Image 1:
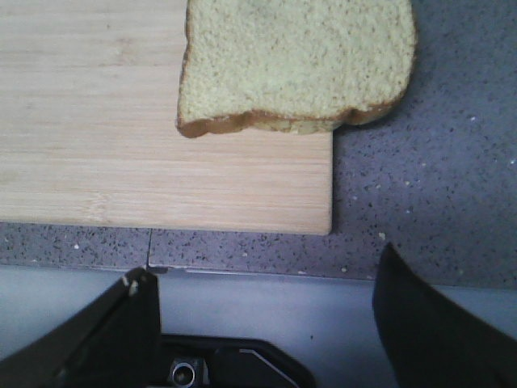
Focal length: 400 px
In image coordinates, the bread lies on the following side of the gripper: right.
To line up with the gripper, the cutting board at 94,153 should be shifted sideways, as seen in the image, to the right.
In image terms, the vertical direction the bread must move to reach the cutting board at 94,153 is down.
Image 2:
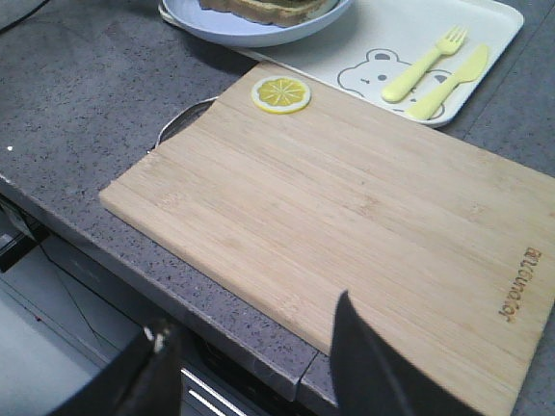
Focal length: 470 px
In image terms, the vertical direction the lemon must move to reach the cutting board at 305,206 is down.
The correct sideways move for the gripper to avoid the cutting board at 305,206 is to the left.
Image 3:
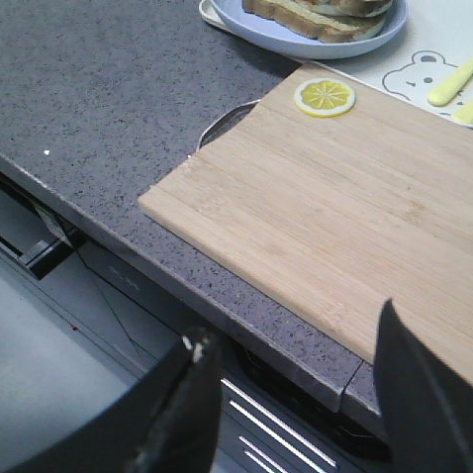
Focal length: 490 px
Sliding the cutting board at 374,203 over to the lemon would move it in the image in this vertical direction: up.
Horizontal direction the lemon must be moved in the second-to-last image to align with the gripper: left.
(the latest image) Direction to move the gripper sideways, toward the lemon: right.
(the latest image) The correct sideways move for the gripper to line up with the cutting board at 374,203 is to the right.
